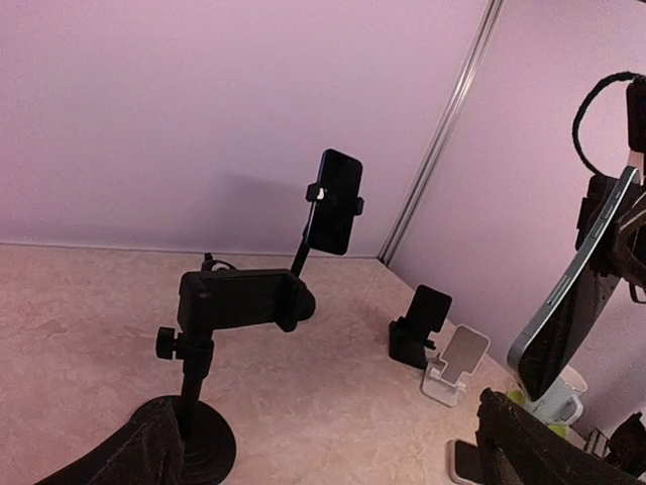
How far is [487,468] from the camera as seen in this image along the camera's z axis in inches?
3.25

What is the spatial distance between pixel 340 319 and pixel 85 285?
1.412 ft

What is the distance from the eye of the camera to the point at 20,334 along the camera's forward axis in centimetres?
30.6

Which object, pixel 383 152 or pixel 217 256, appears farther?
pixel 383 152

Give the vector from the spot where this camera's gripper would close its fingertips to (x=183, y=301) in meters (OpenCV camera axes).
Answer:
(-0.078, -0.019, 0.088)

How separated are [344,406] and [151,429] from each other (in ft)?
1.325

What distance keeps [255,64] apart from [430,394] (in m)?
0.619

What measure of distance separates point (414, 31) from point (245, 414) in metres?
0.804

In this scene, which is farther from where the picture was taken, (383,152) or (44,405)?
(383,152)

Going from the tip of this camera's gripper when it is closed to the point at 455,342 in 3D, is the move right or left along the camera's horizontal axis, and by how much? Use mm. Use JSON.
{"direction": "right", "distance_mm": 207}

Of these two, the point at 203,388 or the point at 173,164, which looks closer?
the point at 203,388

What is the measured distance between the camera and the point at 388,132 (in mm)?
805

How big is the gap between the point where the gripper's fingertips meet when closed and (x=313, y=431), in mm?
336

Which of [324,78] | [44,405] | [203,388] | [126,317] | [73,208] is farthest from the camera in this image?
[324,78]

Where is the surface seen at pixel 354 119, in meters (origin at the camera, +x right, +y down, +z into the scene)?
(0.066, -0.265, 0.735)

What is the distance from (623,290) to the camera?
55.1 centimetres

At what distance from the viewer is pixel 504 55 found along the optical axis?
765mm

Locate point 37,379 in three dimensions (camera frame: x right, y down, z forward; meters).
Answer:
(-0.306, 0.145, 0.275)

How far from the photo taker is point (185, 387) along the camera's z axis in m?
0.259

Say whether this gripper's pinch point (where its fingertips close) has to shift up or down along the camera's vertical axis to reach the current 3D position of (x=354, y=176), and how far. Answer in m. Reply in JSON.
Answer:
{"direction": "up", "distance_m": 0.150}

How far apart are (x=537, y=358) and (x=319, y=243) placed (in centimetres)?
36.8

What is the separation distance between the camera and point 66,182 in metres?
0.466

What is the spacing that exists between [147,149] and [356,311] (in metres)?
0.480

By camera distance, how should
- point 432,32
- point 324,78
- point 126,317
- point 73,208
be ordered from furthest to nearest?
point 432,32 → point 324,78 → point 73,208 → point 126,317

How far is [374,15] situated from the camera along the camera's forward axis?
62.5 cm

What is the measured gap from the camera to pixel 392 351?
0.590 metres

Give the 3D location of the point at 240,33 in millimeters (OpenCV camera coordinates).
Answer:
(-138, -347, 513)
